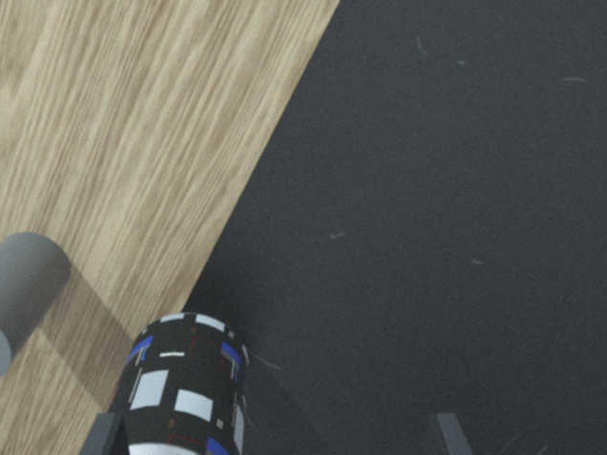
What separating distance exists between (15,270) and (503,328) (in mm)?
285

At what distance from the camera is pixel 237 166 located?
288mm

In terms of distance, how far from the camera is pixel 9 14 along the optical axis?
25.2cm

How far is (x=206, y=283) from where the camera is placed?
318mm

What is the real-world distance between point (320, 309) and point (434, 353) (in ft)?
0.269

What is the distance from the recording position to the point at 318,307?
1.078ft

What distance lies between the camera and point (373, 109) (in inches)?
11.01

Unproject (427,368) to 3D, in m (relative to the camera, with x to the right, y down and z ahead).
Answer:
(0.081, 0.092, 0.352)

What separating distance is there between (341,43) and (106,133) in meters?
0.130

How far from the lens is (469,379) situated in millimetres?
357

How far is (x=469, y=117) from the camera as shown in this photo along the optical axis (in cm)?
28.4

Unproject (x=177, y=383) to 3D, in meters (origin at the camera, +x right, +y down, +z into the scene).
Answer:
(-0.063, 0.078, 0.264)

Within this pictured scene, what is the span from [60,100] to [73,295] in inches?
4.62

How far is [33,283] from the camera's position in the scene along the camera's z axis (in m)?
0.267
